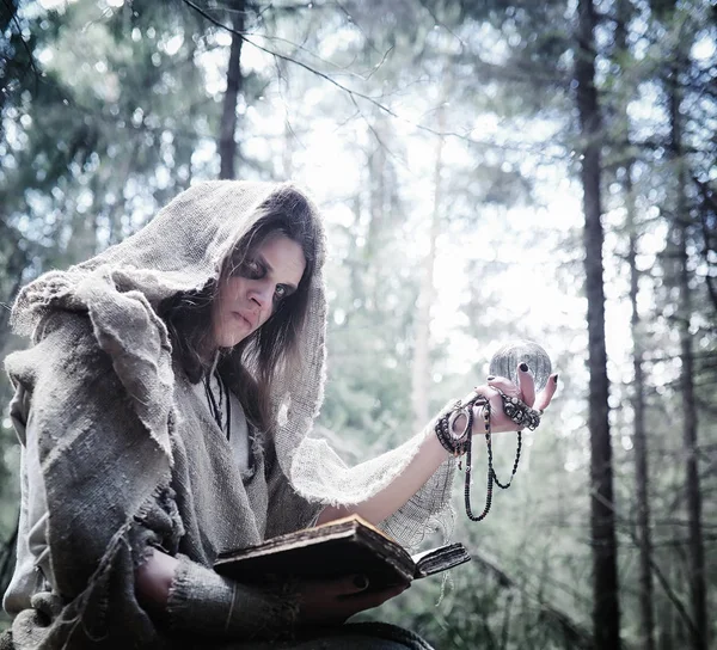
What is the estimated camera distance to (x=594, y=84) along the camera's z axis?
16.3 feet

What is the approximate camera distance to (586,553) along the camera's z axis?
8.81m

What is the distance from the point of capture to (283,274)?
5.80ft

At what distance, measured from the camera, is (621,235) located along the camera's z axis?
16.5 ft

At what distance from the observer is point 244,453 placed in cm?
183

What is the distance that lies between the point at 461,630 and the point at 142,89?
14.9ft

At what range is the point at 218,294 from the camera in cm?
165

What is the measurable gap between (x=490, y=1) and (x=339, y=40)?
167 centimetres

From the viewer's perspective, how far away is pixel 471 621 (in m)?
4.91

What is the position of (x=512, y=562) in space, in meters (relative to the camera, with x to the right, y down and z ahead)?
(1.40, 2.16, 5.62)

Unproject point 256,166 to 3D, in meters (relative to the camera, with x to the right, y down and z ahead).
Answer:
(-0.77, -1.19, 4.66)

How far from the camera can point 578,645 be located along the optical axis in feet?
15.1

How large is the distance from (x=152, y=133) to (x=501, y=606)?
4.73m

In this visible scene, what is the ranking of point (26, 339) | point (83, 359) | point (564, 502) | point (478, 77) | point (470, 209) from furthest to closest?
point (564, 502), point (470, 209), point (478, 77), point (26, 339), point (83, 359)

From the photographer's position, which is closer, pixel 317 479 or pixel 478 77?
pixel 317 479

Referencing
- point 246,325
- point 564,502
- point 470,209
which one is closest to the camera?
point 246,325

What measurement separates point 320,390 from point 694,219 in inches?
149

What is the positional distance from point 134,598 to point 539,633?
15.0 feet

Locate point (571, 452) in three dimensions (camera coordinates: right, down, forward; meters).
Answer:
(2.65, 1.58, 7.67)

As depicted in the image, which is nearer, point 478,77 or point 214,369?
point 214,369

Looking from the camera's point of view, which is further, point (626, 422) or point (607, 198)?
point (626, 422)

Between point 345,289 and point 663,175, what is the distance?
138 inches

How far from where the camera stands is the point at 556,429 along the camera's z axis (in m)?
6.87
